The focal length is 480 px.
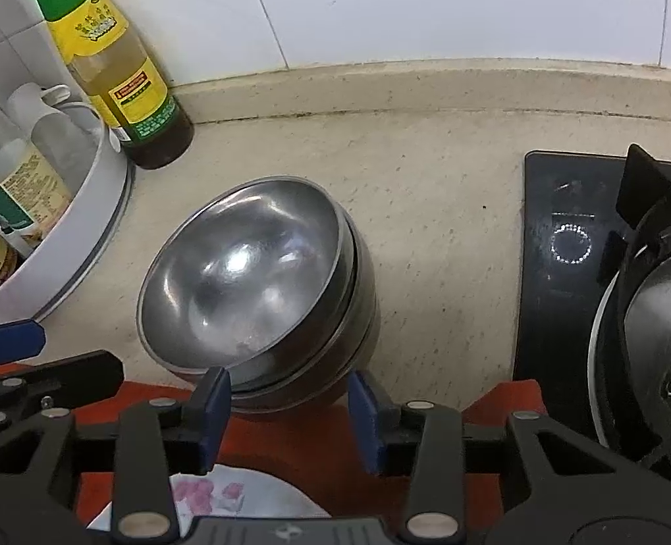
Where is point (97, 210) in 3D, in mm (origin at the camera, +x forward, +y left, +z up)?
(388, 205, 54)

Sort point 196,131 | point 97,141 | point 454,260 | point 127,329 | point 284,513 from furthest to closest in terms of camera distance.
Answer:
point 196,131, point 97,141, point 127,329, point 454,260, point 284,513

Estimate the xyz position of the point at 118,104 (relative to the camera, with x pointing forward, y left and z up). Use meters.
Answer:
(0.387, 0.189, 0.149)

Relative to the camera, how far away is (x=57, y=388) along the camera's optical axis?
0.446 ft

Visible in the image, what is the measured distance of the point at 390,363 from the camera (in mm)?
281

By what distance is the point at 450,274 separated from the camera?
1.009 ft

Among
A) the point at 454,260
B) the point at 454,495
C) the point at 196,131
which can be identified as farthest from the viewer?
the point at 196,131

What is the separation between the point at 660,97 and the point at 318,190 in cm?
30.7

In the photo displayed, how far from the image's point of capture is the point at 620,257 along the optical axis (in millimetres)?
275

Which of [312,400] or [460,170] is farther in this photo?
[460,170]

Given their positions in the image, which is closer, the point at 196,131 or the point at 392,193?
the point at 392,193

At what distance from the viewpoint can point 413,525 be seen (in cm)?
5.9

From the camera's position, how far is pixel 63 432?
0.08 meters

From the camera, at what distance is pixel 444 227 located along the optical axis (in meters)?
0.33

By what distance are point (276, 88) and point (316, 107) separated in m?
0.04

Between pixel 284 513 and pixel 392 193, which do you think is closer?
pixel 284 513

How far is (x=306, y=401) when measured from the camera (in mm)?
228

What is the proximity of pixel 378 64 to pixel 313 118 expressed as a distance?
0.269 ft

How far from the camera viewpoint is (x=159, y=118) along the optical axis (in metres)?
0.42

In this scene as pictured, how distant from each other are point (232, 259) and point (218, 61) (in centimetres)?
27.5

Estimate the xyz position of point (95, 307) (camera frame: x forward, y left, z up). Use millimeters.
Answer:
(368, 196, -30)

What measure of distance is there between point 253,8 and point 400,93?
14.6 centimetres

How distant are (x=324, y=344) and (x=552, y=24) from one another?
30.1 centimetres
